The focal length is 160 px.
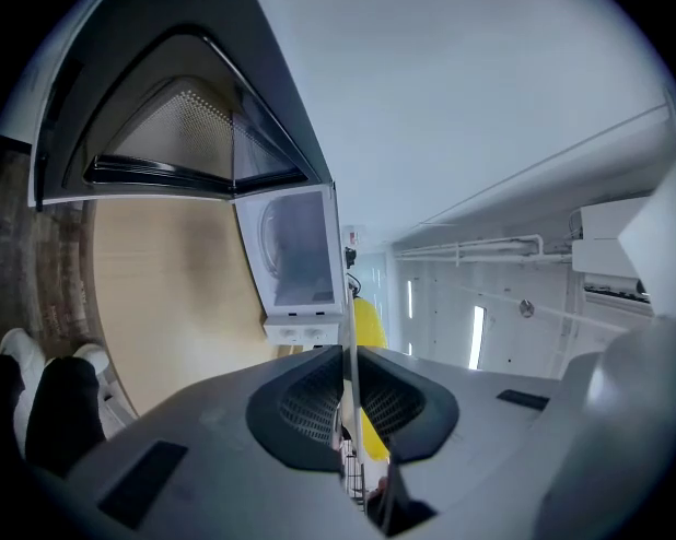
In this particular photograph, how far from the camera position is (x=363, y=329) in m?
0.146

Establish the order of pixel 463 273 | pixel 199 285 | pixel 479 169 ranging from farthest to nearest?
pixel 463 273
pixel 479 169
pixel 199 285

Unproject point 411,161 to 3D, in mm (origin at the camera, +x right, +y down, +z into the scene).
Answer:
(360, -537, 678)

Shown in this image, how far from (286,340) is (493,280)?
323.6 centimetres

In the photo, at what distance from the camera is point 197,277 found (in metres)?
0.255

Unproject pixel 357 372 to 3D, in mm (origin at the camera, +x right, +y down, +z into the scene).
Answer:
(11, 64, 93)

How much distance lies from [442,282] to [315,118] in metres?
4.436

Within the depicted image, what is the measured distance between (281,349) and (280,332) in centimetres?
11.9

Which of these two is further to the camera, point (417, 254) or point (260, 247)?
point (417, 254)

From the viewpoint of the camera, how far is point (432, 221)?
77.23 inches

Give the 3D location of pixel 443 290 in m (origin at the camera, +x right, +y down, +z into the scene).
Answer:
(2.669, 0.527, 3.733)

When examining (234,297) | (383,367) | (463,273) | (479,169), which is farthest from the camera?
(463,273)

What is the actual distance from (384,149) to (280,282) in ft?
2.223

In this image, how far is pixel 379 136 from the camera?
51.6cm

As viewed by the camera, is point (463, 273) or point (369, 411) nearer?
point (369, 411)

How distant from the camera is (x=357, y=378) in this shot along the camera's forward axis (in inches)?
3.61

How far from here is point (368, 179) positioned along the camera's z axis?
2.928ft

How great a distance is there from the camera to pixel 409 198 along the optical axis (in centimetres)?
119.0

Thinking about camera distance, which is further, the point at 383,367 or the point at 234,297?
the point at 234,297

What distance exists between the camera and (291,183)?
0.281 metres

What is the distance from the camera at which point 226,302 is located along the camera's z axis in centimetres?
32.3

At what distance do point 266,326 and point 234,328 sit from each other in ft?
0.344

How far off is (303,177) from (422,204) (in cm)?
142.4
